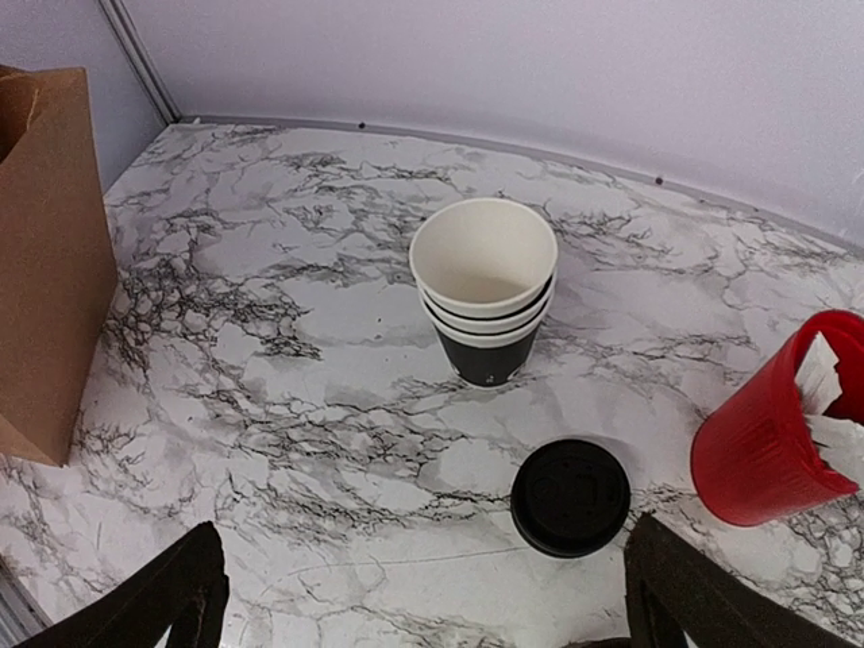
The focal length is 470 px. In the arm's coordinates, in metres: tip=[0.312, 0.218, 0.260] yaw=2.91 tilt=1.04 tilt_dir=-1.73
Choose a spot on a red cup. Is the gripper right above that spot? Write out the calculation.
Red cup: pixel (758, 469)
Spot straight below the gripper: (468, 578)
Gap right in the picture ~ 0.186 m
Gap up in the picture ~ 0.036 m
Picture right, in the arm's axes = (cos(yaw), sin(yaw)) = (cos(2.91), sin(2.91)) = (-0.973, 0.230)
Picture up, in the arm's axes = (-sin(yaw), cos(yaw)) = (-0.230, -0.973)
Move = gap right * picture right + gap up * picture up = 0.186 * (-0.973, 0.230) + 0.036 * (-0.230, -0.973) = (-0.189, 0.008) m
Goal = tip + move = (0.312, 0.218) + (-0.189, 0.008) = (0.123, 0.226) m
Distance to move = sqrt((-0.189)**2 + 0.008**2) = 0.189 m
Lined up (within 0.02 m)? 0.189 >= 0.02, so no
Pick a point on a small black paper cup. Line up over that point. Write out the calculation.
Small black paper cup: pixel (483, 361)
Spot straight below the gripper: (468, 578)
Gap right in the picture ~ 0.020 m
Gap up in the picture ~ 0.141 m
Picture right, in the arm's axes = (cos(yaw), sin(yaw)) = (cos(2.91), sin(2.91)) = (-0.973, 0.230)
Picture up, in the arm's axes = (-sin(yaw), cos(yaw)) = (-0.230, -0.973)
Move = gap right * picture right + gap up * picture up = 0.020 * (-0.973, 0.230) + 0.141 * (-0.230, -0.973) = (-0.052, -0.133) m
Goal = tip + move = (0.312, 0.218) + (-0.052, -0.133) = (0.260, 0.085) m
Distance to move = sqrt((-0.052)**2 + (-0.133)**2) = 0.143 m
Lined up before moving (within 0.02 m)? 0.143 >= 0.02, so no
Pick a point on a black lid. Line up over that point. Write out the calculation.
Black lid: pixel (571, 486)
Spot straight below the gripper: (468, 578)
Gap right in the picture ~ 0.077 m
Gap up in the picture ~ 0.058 m
Picture right, in the arm's axes = (cos(yaw), sin(yaw)) = (cos(2.91), sin(2.91)) = (-0.973, 0.230)
Picture up, in the arm's axes = (-sin(yaw), cos(yaw)) = (-0.230, -0.973)
Move = gap right * picture right + gap up * picture up = 0.077 * (-0.973, 0.230) + 0.058 * (-0.230, -0.973) = (-0.088, -0.039) m
Goal = tip + move = (0.312, 0.218) + (-0.088, -0.039) = (0.224, 0.179) m
Distance to move = sqrt((-0.088)**2 + (-0.039)**2) = 0.096 m
Lined up before moving (within 0.02 m)? 0.096 >= 0.02, so no
